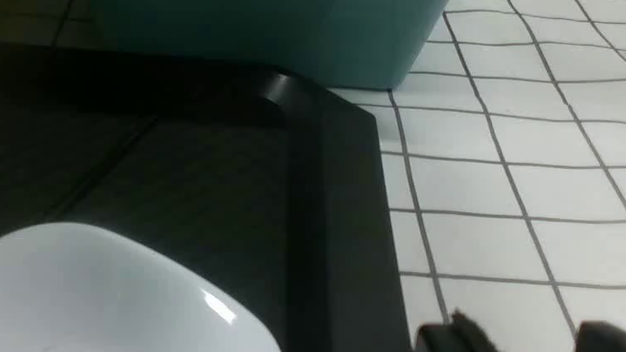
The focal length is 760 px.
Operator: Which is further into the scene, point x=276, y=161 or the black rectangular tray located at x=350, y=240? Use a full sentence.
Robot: Of point x=276, y=161 and the black rectangular tray located at x=350, y=240, the more distant from the viewpoint is point x=276, y=161.
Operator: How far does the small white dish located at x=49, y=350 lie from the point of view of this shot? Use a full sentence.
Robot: The small white dish located at x=49, y=350 sits 25.2 cm from the camera.
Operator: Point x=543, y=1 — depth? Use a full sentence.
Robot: The distance from the camera to point x=543, y=1 comes out to 54.9 cm.
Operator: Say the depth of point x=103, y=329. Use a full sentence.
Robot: Relative to the camera, point x=103, y=329 sits at a depth of 25.6 cm.
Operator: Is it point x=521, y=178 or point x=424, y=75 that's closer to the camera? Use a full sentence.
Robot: Of point x=521, y=178 and point x=424, y=75, the one in front from the camera's view is point x=521, y=178.
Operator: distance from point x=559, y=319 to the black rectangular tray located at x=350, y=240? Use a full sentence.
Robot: Measured point to point, point x=559, y=319 and the black rectangular tray located at x=350, y=240 are 9.3 cm apart.
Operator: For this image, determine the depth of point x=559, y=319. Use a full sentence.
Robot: From the look of it, point x=559, y=319 is 31.1 cm from the camera.
